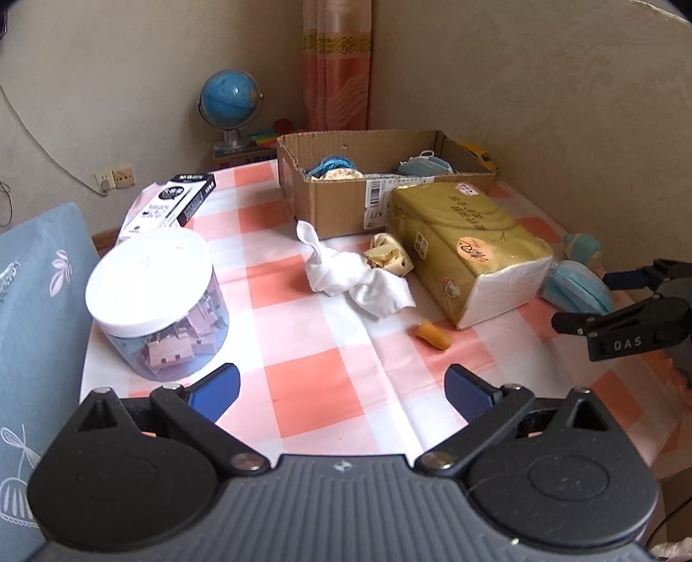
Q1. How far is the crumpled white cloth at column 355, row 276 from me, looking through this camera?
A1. From the viewpoint of this photo, the crumpled white cloth at column 355, row 276 is 256 mm away.

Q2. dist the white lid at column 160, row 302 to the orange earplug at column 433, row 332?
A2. The real-world distance between the white lid at column 160, row 302 and the orange earplug at column 433, row 332 is approximately 190 mm.

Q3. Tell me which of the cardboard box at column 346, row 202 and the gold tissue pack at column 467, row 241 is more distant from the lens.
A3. Of the pair the cardboard box at column 346, row 202 and the gold tissue pack at column 467, row 241, the one farther out is the cardboard box.

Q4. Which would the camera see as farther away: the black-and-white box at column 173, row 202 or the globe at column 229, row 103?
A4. Comparing the black-and-white box at column 173, row 202 with the globe at column 229, row 103, the object at greater depth is the globe.

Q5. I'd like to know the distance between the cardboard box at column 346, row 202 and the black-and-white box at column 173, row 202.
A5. A straight line from the cardboard box at column 346, row 202 to the black-and-white box at column 173, row 202 would be 219 mm long.

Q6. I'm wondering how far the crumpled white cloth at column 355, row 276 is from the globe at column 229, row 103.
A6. Straight-line distance, the globe at column 229, row 103 to the crumpled white cloth at column 355, row 276: 918 mm.

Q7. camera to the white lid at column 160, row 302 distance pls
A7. The white lid at column 160, row 302 has a depth from the camera of 172 mm.

